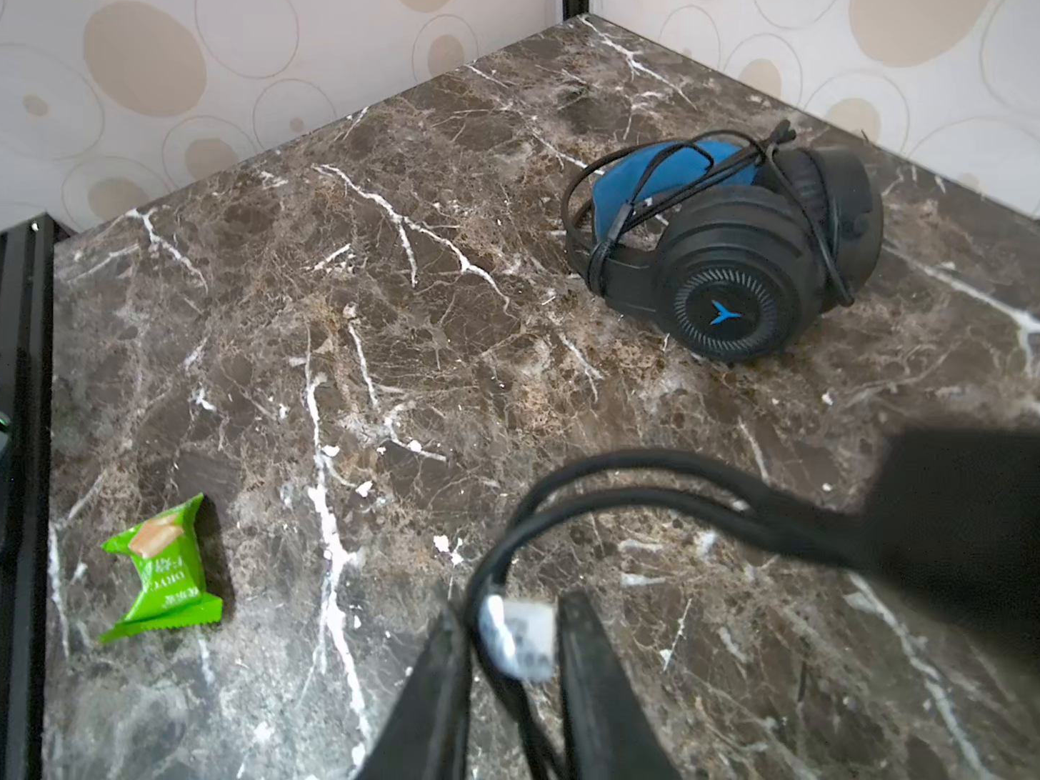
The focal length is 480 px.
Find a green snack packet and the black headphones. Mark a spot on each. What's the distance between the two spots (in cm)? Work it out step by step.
Green snack packet: pixel (166, 568), depth ~ 26.1 cm
Black headphones: pixel (730, 250), depth ~ 26.3 cm
Offset in the image plane ~ 34.8 cm
Depth offset = 26.3 - 26.1 = 0.2 cm
Straight-line distance = sqrt(offset in the image plane**2 + depth offset**2) = sqrt(34.8**2 + 0.2**2) = 34.8 cm
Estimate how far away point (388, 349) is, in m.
0.37
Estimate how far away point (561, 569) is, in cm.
26.4
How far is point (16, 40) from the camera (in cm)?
45.3
